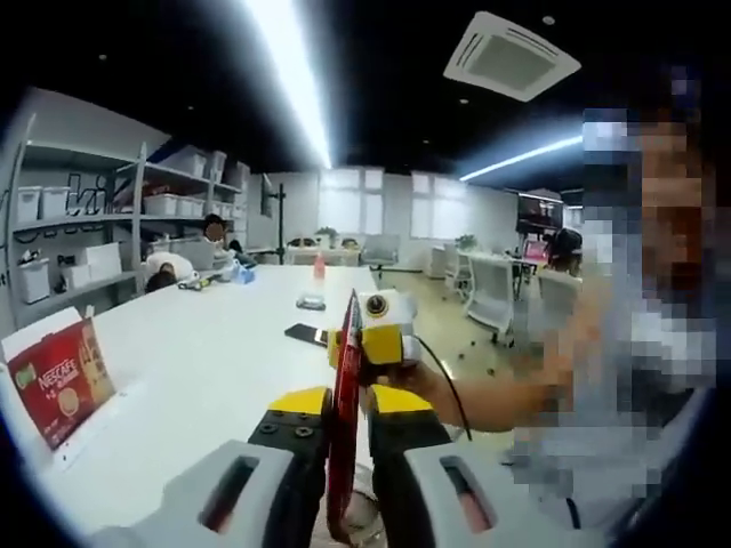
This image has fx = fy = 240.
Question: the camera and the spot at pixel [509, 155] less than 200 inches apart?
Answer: Yes

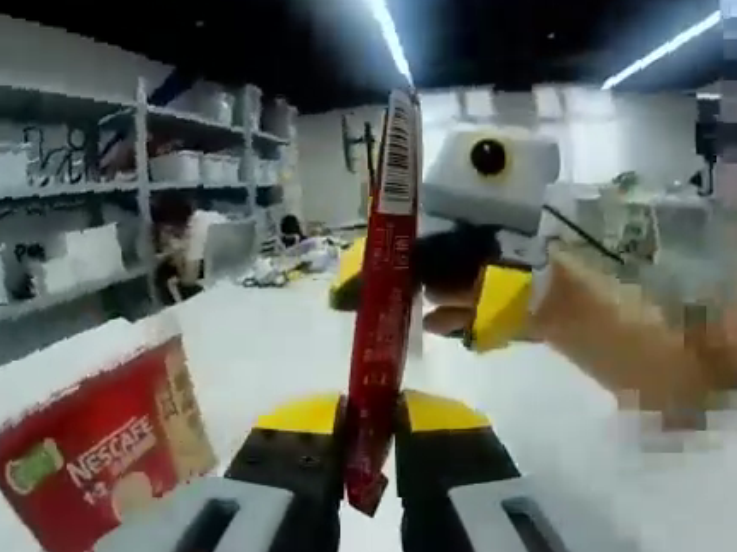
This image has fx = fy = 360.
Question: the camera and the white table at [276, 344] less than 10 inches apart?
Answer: No

